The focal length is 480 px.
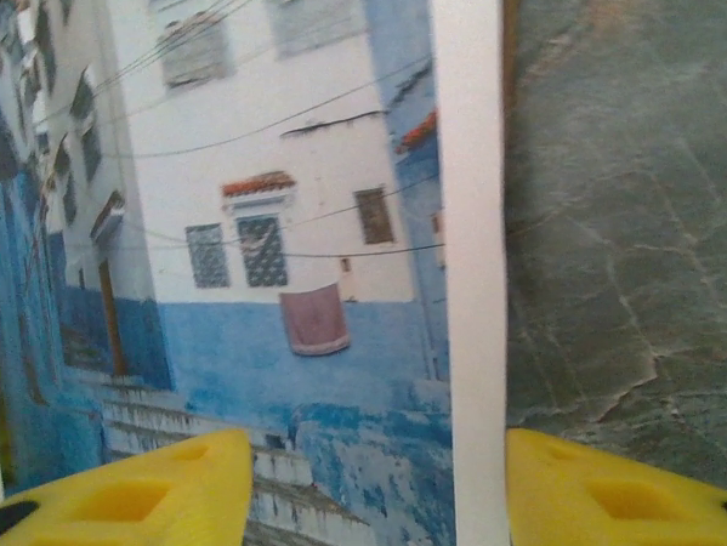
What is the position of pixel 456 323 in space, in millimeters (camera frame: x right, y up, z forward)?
(22, -12, 111)

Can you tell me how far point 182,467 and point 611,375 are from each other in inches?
3.30

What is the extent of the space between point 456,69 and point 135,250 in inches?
5.02

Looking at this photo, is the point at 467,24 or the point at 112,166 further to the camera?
the point at 112,166

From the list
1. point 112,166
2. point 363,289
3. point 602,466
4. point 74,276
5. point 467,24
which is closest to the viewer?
point 602,466

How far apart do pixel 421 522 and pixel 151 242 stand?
12.4 centimetres

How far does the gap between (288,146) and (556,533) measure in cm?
10.8

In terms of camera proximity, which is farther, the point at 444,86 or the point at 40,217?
the point at 40,217

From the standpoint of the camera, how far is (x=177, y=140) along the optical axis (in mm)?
153

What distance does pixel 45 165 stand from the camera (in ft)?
0.639

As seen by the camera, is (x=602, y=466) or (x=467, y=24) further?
(x=467, y=24)

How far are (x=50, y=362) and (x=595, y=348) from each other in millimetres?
221

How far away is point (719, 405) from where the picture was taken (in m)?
0.088

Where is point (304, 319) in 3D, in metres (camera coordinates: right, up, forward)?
(-0.017, -0.013, 0.135)

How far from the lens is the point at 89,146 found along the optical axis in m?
0.178

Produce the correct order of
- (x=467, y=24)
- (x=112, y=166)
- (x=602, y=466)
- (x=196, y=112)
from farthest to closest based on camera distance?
(x=112, y=166) → (x=196, y=112) → (x=467, y=24) → (x=602, y=466)

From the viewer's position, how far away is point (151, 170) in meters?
0.161

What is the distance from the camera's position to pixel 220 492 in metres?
0.074

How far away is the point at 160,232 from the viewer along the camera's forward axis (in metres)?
0.162

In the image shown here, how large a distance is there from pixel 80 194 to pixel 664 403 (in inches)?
7.89

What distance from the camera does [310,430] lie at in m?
0.139

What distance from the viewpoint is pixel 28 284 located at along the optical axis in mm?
214

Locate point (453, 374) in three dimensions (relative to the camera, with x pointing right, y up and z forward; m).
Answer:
(0.021, -0.024, 0.113)
